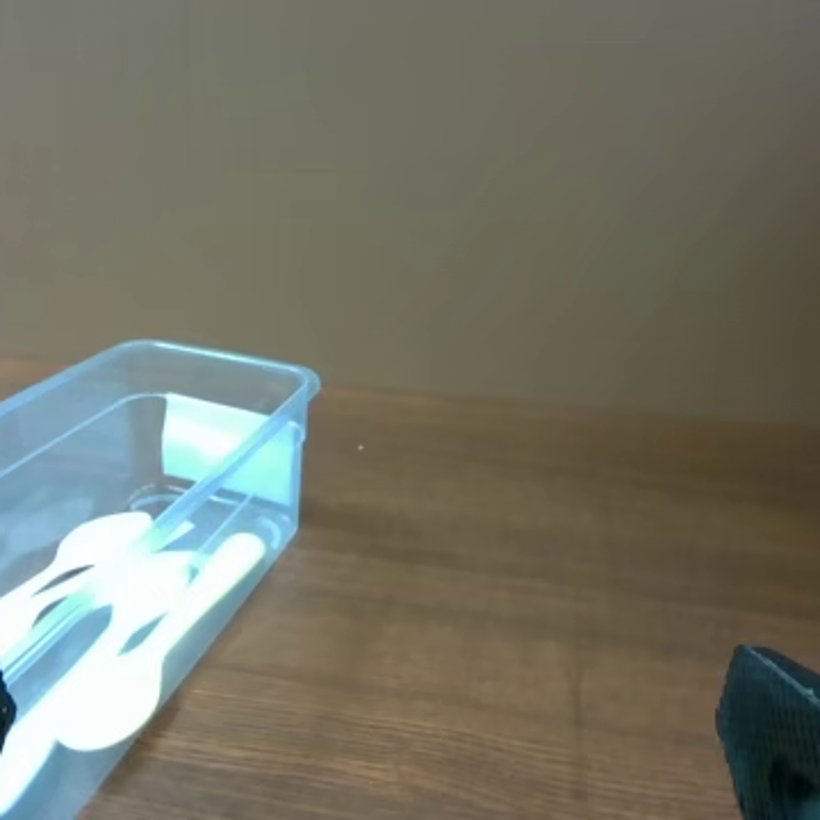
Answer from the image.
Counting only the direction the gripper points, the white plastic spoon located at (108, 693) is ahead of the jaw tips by 0.14 metres.
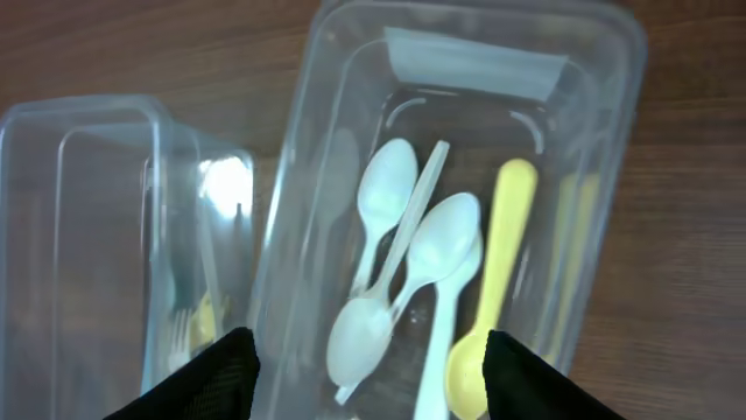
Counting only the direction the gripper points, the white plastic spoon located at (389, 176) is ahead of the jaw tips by 0.17 metres.
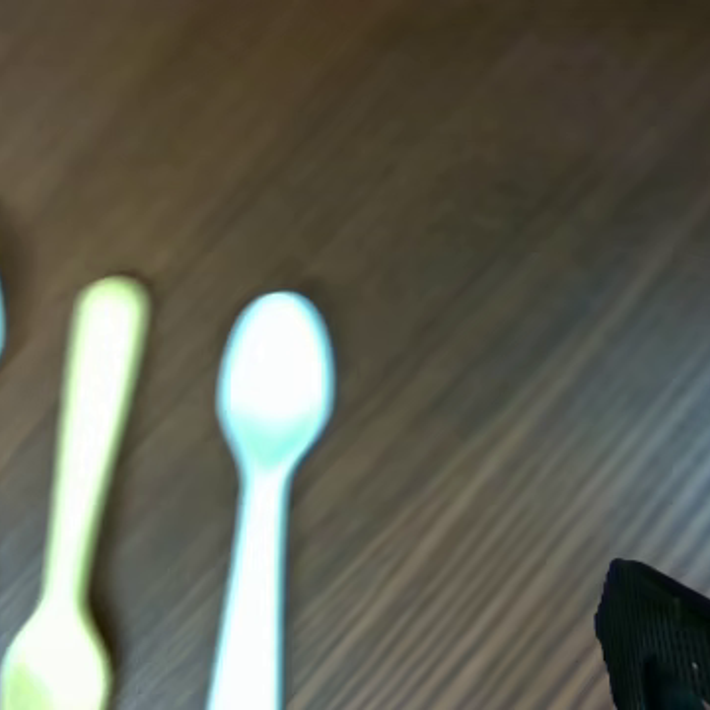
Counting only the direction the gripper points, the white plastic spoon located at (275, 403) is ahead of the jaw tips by 0.11 metres.
